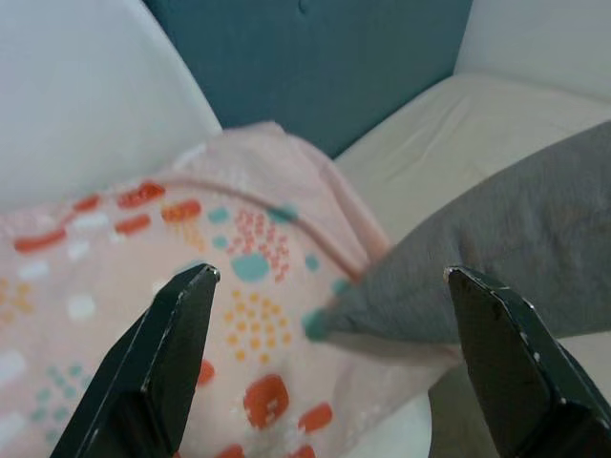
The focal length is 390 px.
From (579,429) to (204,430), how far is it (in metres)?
0.244

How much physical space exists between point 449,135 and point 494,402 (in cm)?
86.9

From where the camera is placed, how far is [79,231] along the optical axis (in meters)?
0.329

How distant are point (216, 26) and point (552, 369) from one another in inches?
19.38

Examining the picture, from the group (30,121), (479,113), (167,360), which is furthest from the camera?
(479,113)

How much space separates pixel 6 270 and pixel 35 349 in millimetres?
78

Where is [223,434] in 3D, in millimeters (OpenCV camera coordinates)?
(-57, 138, 258)

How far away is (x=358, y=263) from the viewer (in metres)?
0.357

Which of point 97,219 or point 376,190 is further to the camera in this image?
point 376,190

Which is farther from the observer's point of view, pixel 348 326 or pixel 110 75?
pixel 110 75

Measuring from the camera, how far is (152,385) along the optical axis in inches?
2.66

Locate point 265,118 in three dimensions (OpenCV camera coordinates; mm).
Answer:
(-65, -169, 587)

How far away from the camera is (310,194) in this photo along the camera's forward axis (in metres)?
0.405

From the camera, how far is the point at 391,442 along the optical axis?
1.216 ft

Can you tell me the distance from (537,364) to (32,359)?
28.7cm

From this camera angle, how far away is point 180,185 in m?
0.380

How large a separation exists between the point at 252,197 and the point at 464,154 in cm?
60.7

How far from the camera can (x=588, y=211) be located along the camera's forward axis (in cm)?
19.1

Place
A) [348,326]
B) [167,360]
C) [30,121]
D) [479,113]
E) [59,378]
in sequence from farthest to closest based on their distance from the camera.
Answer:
[479,113] → [30,121] → [348,326] → [59,378] → [167,360]

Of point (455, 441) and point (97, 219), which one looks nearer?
point (97, 219)

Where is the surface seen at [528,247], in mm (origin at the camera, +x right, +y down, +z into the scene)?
(119, 10, 207)

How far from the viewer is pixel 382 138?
0.871m

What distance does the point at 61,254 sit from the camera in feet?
1.000
